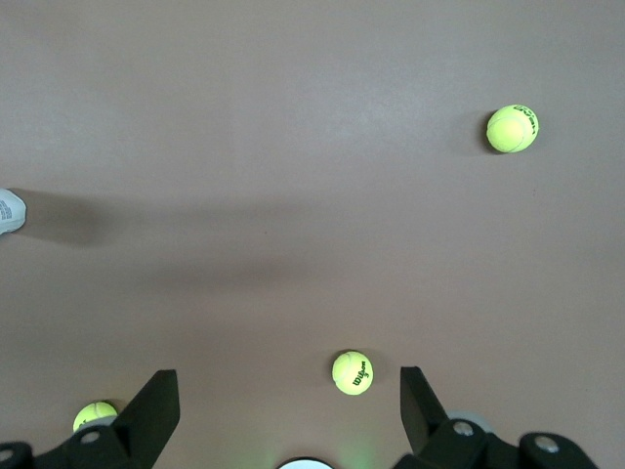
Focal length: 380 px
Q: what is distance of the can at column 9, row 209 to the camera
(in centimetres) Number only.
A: 56.5
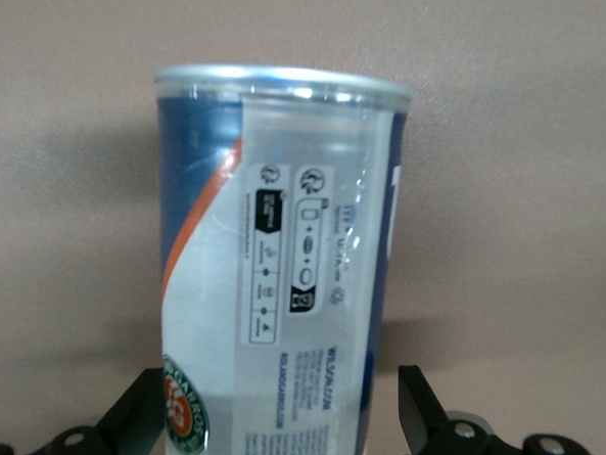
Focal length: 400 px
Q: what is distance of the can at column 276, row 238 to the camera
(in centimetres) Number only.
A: 9.5
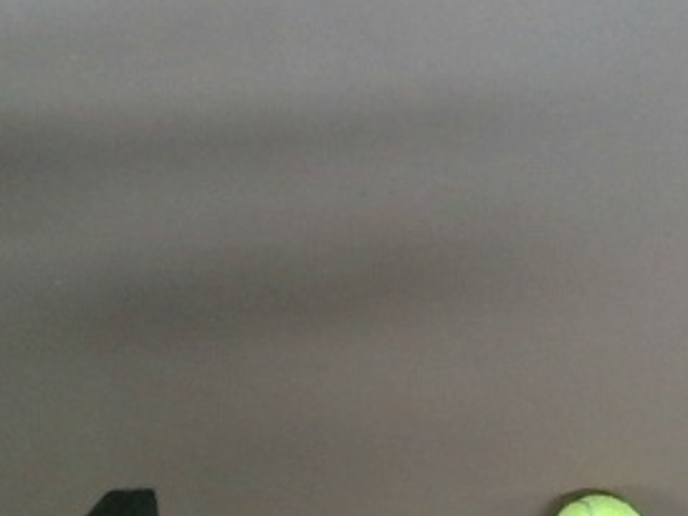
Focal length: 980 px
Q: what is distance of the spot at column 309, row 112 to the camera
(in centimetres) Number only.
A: 61.9
